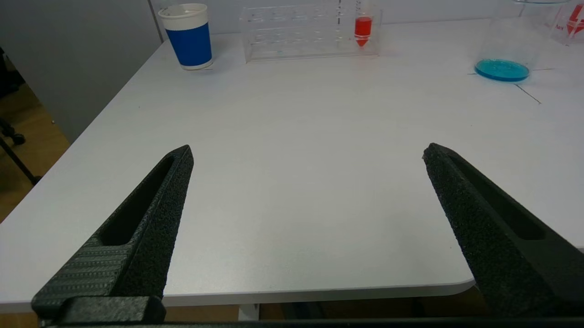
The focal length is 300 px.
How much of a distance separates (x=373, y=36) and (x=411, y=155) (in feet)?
0.943

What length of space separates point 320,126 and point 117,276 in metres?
0.314

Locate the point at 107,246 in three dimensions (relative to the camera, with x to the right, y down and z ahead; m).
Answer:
(-0.045, 0.021, 0.072)

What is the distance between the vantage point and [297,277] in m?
0.218

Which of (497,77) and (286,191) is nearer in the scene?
(286,191)

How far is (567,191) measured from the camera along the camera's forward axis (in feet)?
0.862

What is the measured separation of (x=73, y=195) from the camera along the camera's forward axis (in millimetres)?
300

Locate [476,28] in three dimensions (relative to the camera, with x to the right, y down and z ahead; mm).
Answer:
(379, -270, 590)

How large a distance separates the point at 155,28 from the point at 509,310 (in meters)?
0.799

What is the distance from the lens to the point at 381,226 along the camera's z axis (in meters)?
0.247

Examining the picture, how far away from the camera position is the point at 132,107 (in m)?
0.428

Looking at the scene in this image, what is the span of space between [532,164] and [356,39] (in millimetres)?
332

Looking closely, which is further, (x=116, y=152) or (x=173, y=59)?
(x=173, y=59)

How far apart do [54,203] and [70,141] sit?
0.890 metres

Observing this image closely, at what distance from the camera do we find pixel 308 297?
0.214m

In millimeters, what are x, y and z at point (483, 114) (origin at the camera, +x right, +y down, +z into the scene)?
(241, -59, 361)

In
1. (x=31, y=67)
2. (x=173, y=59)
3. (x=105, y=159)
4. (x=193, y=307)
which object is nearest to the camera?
(x=193, y=307)

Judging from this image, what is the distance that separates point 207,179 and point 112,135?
0.551 ft

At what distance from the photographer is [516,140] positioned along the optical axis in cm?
32.0

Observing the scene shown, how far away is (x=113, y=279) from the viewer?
65 mm

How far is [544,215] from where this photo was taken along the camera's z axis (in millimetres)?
245

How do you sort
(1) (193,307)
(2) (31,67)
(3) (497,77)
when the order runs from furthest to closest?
1. (2) (31,67)
2. (3) (497,77)
3. (1) (193,307)

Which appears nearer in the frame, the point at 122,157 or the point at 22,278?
the point at 22,278
